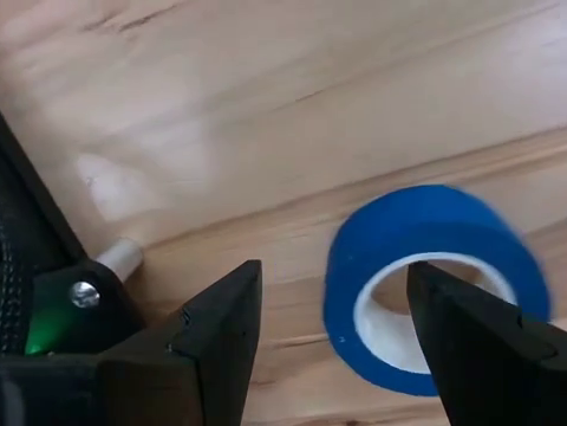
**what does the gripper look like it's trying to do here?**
it looks like it's lining up to grab a roll of tape.

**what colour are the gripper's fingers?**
the gripper's fingers are black.

**What is the distance between the camera and point (317,356)?**
It's 15.3 centimeters away.

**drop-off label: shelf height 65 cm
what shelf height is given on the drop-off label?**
the label gives a shelf height of 65 cm.

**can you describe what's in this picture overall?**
a black gripper is reaching in over a light wooden surface with visible grain. a roll of blue tape with a white core lies on the wood, with one of the fingers over its opening. there's also some dark equipment with a shiny screw and a green glow on the left.

**Which is at less depth: point (432,38) or point (484,321)?**
Pretty sure it's point (484,321).

